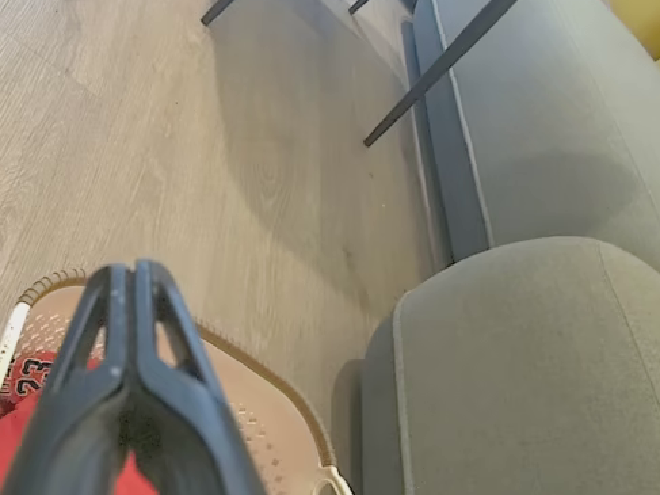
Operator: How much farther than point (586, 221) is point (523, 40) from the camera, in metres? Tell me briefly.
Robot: Around 0.313m deeper.
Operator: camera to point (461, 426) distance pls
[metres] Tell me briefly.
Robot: Maybe 0.682m.
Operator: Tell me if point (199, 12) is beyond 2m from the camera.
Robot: nope
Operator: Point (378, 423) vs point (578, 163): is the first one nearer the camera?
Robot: yep
